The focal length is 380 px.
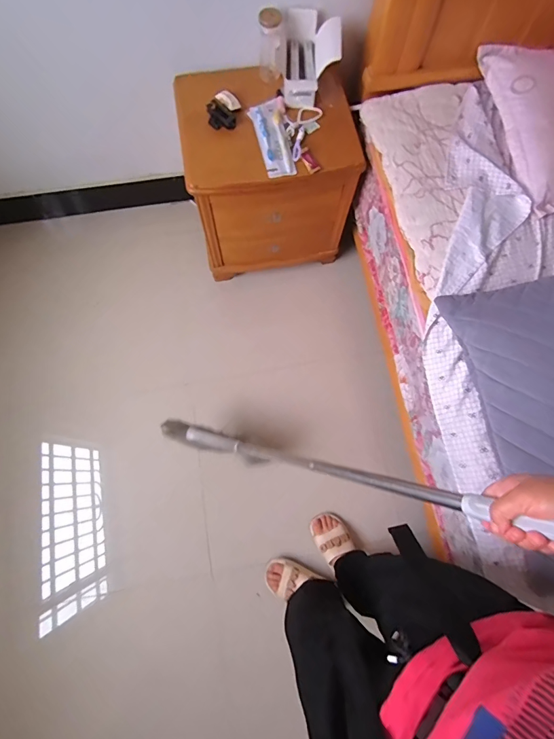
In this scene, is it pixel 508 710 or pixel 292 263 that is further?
pixel 292 263

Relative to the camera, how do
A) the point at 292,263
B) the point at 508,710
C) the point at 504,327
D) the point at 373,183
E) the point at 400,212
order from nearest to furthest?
the point at 508,710, the point at 504,327, the point at 400,212, the point at 373,183, the point at 292,263

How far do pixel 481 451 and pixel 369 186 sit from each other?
2.472 ft

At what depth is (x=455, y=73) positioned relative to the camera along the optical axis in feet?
3.280

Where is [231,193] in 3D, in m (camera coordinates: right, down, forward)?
(-0.119, -0.464, 1.003)

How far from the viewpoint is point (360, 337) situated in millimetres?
1532

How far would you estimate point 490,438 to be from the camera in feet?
2.517

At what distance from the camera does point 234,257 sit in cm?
131.1

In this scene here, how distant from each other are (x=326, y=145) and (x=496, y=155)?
1.407 feet

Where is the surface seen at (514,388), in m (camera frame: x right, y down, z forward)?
(0.444, 0.036, 0.711)

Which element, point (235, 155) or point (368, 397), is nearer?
point (235, 155)

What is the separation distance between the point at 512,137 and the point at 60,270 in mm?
1835

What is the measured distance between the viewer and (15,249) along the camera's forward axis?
166.4cm

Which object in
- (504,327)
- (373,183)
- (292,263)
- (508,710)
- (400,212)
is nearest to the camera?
(508,710)

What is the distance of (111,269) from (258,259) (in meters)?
0.974

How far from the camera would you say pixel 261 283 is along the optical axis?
57.77 inches

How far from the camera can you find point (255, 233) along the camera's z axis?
1202 millimetres

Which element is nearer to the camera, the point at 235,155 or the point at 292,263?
the point at 235,155

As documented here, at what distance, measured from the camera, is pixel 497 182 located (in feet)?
3.006

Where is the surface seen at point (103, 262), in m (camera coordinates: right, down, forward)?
(-0.859, -0.529, 1.884)

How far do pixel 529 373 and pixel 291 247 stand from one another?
85.0cm

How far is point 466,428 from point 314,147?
0.807 meters

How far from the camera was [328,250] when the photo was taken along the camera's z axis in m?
1.368
